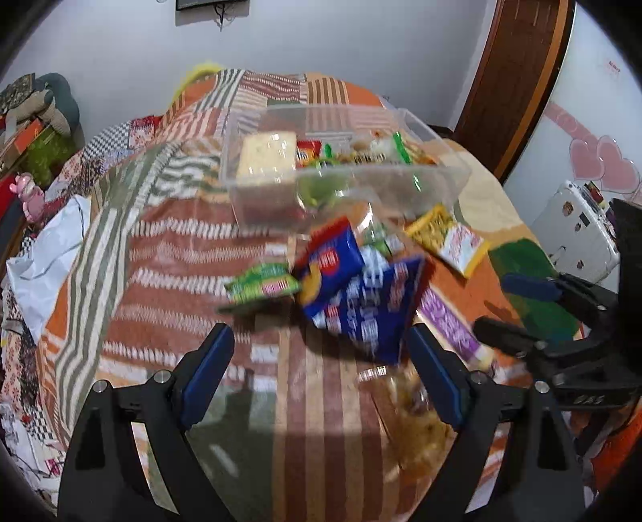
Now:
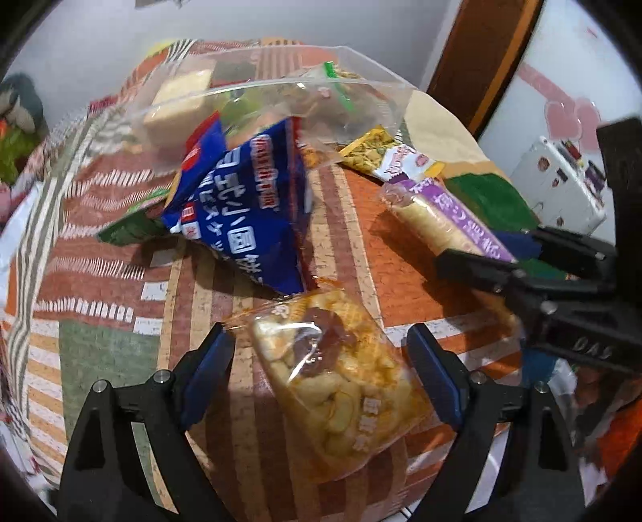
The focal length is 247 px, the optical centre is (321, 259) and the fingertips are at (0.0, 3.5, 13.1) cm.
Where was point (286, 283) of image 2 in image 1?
[389, 356]
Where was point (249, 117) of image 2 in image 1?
[342, 198]
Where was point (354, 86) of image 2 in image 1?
[426, 172]
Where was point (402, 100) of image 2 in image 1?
[461, 183]
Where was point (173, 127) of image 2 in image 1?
[265, 195]
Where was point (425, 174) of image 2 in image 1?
[476, 254]
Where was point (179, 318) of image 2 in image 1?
[294, 379]
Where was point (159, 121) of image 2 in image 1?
[252, 188]
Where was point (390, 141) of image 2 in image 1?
[448, 218]
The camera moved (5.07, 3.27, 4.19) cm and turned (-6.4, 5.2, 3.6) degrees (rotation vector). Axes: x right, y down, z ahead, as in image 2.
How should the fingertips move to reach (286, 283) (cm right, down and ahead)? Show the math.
Match in image 1: (389, 356)
Lens distortion: too large to triangulate
Depth ≈ 12.4 cm
Right of the camera = (x − centre x) × depth / focal length = (286 − 321) × 12.4 / 247 = -1.8 cm
Down from the camera = (y − centre y) × depth / focal length = (283 − 259) × 12.4 / 247 = 1.2 cm
Offset = (right, down, depth) − fingertips = (-1.8, 1.2, 12.4) − (0.0, 3.5, 13.1) = (-1.8, -2.3, -0.7) cm
Would the fingertips close on that exact spot? no
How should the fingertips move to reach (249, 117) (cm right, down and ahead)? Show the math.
Match in image 1: (342, 198)
Lens distortion: too large to triangulate
Depth ≈ 17.5 cm
Right of the camera ≈ -6.0 cm
Down from the camera ≈ -11.8 cm
Offset = (right, down, depth) − fingertips = (-6.0, -11.8, 17.5) − (0.0, 3.5, 13.1) = (-6.0, -15.3, 4.4) cm
Would the fingertips close on that exact spot? no
